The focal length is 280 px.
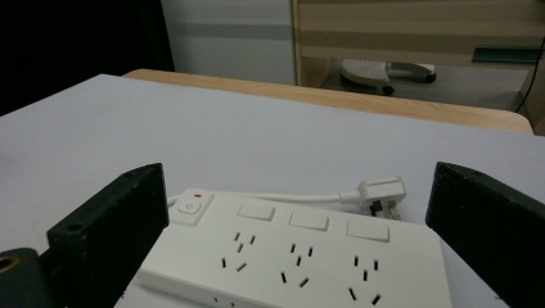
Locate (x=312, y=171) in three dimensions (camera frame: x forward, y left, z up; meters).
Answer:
(0.303, -0.044, -0.019)

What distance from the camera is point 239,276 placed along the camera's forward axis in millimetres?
187

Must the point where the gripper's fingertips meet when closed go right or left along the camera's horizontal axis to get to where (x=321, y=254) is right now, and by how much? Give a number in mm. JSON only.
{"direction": "right", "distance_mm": 26}

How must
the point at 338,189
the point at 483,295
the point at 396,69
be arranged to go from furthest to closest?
the point at 396,69 → the point at 338,189 → the point at 483,295

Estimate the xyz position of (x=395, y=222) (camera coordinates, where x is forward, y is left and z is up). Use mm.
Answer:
(210, -93, -52)

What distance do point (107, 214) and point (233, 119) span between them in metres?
0.355

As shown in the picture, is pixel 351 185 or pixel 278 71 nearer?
pixel 351 185

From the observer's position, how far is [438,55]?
4.263 feet

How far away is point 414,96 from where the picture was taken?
65.42 inches

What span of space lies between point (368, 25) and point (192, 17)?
0.959 metres

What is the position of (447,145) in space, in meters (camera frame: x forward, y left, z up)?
(0.318, -0.201, 0.009)

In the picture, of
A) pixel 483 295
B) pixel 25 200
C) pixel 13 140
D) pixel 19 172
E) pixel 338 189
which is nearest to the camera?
pixel 483 295

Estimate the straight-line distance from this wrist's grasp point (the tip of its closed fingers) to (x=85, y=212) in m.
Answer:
0.071

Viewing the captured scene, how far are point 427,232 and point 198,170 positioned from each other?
0.775 ft

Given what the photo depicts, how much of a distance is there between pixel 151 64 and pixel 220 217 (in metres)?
1.654

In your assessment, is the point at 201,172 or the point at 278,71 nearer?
the point at 201,172

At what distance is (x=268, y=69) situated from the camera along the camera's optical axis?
1606 mm

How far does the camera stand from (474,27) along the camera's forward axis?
3.889 feet

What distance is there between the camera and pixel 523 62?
1.173 metres

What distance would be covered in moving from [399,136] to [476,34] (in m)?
1.227

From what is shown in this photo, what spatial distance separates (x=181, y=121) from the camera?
426 mm

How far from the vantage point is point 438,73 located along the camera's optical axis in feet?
6.219

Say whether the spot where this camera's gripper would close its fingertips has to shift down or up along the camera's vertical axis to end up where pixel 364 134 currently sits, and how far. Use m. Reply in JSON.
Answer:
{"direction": "up", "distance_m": 0.031}

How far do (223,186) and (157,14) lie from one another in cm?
167.1

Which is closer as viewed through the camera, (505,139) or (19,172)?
(505,139)

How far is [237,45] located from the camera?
1.579 m

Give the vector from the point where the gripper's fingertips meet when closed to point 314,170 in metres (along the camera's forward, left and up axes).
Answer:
(0.193, -0.037, -0.011)
